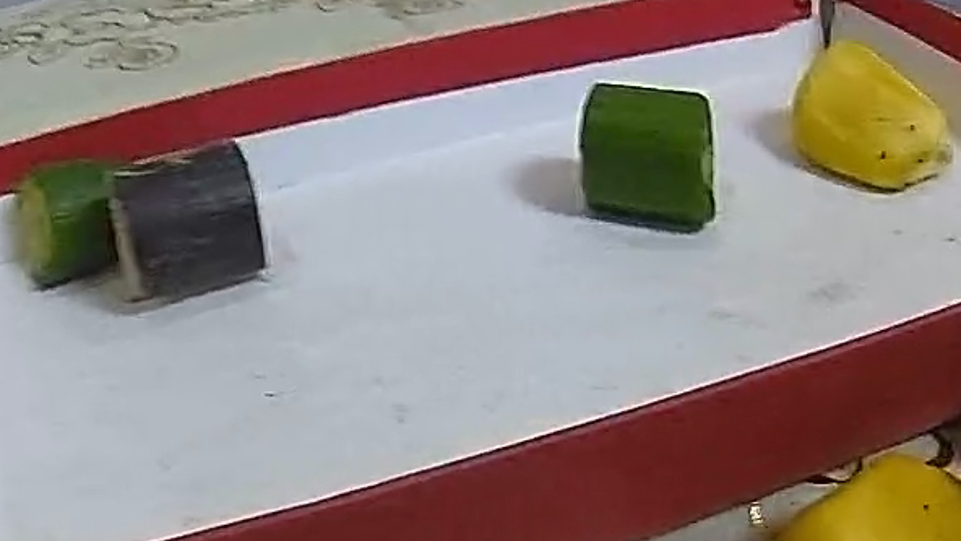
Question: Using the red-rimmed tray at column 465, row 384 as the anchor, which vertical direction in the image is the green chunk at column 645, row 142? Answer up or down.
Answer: up

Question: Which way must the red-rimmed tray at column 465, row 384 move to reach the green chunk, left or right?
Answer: right

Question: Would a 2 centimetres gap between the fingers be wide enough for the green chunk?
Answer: nope

